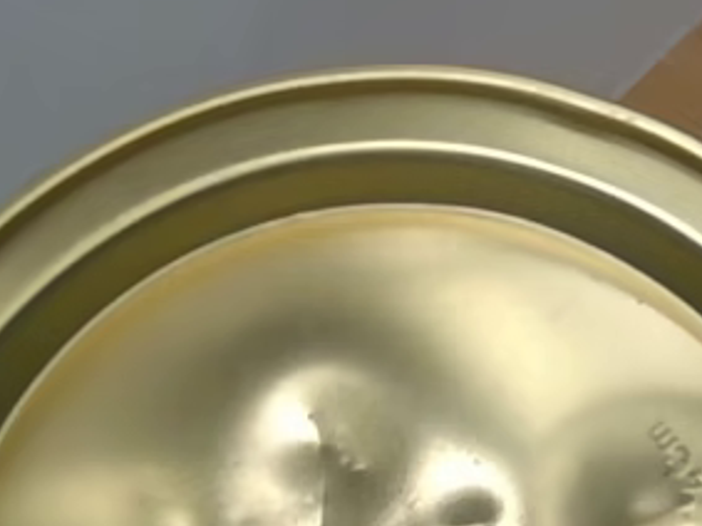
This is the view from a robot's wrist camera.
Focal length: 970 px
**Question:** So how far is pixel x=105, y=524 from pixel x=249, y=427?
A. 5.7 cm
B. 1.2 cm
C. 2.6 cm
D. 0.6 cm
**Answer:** C. 2.6 cm

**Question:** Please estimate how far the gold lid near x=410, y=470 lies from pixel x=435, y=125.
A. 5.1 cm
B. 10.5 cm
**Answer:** A. 5.1 cm

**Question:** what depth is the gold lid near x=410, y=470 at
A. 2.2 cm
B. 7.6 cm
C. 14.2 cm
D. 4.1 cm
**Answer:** C. 14.2 cm

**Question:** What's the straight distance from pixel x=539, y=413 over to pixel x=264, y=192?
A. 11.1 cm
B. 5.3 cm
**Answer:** B. 5.3 cm

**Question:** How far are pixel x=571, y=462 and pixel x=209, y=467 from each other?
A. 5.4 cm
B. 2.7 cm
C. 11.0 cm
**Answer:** A. 5.4 cm

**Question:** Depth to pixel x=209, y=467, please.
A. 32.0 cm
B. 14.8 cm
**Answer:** B. 14.8 cm

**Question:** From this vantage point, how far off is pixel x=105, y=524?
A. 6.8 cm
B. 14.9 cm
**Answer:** B. 14.9 cm

